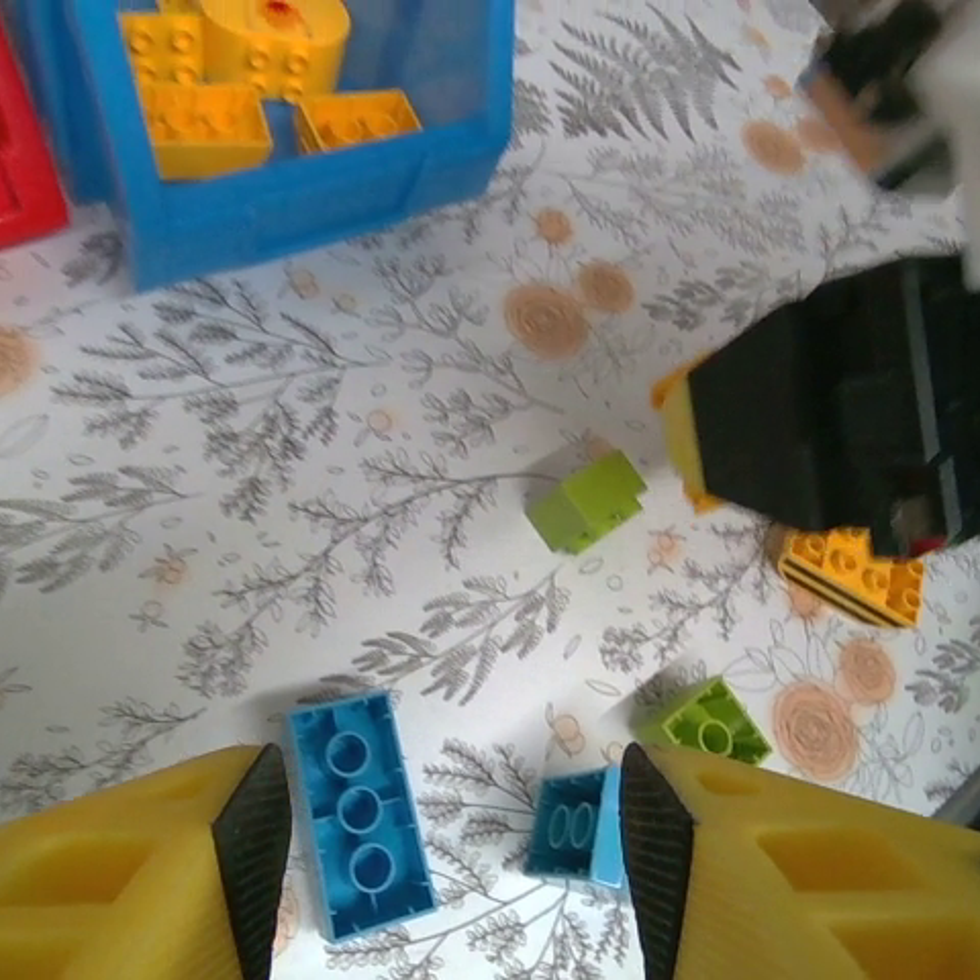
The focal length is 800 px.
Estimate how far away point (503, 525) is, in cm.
30.6
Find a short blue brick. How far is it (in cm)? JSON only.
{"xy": [570, 827], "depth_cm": 23.8}
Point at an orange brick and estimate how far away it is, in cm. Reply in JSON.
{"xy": [850, 572], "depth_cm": 32.0}
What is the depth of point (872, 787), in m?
0.308
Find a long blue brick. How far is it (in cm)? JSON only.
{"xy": [358, 813], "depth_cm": 23.4}
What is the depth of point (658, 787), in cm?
7.9
